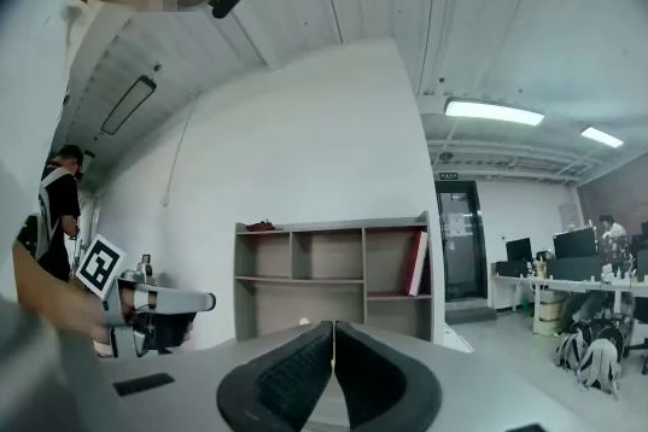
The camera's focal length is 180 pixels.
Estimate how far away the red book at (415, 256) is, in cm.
67.5
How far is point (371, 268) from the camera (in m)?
0.806
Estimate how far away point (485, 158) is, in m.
2.665
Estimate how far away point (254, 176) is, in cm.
103.4
